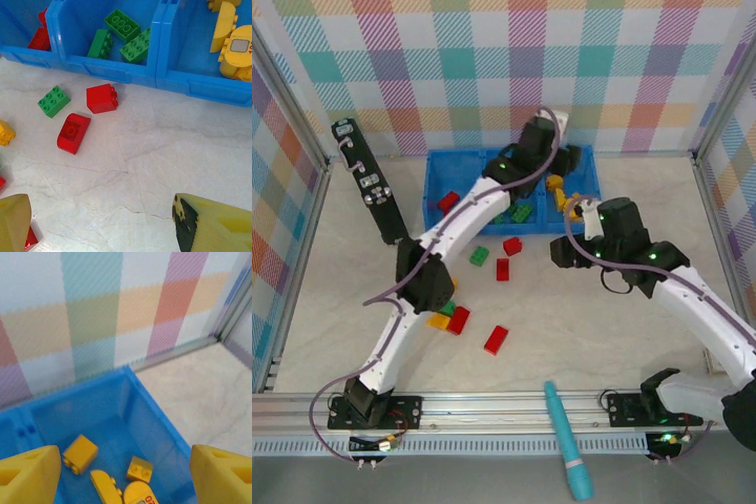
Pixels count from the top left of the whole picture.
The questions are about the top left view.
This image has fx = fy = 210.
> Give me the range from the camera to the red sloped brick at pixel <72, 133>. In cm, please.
31.8 cm
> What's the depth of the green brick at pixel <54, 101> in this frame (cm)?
34.7 cm
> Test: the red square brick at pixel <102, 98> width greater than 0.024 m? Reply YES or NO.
YES
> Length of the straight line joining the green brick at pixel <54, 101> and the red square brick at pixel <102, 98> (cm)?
8.8 cm
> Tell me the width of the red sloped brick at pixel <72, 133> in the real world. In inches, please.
1.4 in
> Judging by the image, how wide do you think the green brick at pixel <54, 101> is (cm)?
4.8 cm
